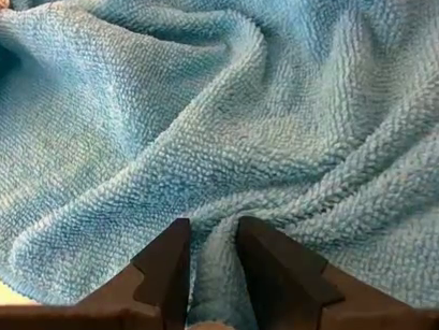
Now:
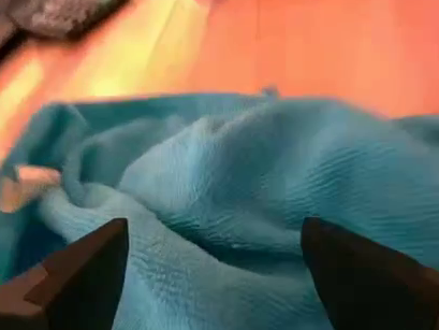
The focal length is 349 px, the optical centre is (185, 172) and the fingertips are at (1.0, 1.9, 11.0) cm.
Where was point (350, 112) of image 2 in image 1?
out of view
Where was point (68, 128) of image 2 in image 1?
out of view
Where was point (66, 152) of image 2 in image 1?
out of view
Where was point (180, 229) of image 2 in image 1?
[108, 18]
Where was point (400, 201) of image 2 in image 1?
out of view
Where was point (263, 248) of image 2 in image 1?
[172, 27]
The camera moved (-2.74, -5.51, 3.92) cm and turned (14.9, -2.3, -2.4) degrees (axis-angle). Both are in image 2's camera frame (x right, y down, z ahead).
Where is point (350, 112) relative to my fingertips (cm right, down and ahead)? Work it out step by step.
Same point in image 1: out of view, so can't triangulate
Depth by eye ≈ 13.4 cm
Right of the camera = (x − centre x) × depth / focal length = (350 − 185) × 13.4 / 349 = 6.3 cm
Down from the camera = (y − centre y) × depth / focal length = (112 − 172) × 13.4 / 349 = -2.3 cm
Offset = (right, down, depth) − fingertips = (6.3, -2.3, 13.4) − (1.0, 1.9, 11.0) = (5.3, -4.2, 2.4) cm
Between the fingers? no
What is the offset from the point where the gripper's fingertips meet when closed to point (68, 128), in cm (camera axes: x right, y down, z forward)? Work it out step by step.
Same point in image 1: out of view, so can't triangulate
Depth by eye ≈ 20.7 cm
Right of the camera = (x − centre x) × depth / focal length = (68 − 185) × 20.7 / 349 = -6.9 cm
Down from the camera = (y − centre y) × depth / focal length = (128 − 172) × 20.7 / 349 = -2.6 cm
Offset = (right, down, depth) − fingertips = (-6.9, -2.6, 20.7) − (1.0, 1.9, 11.0) = (-7.9, -4.5, 9.7) cm
Between the fingers? no
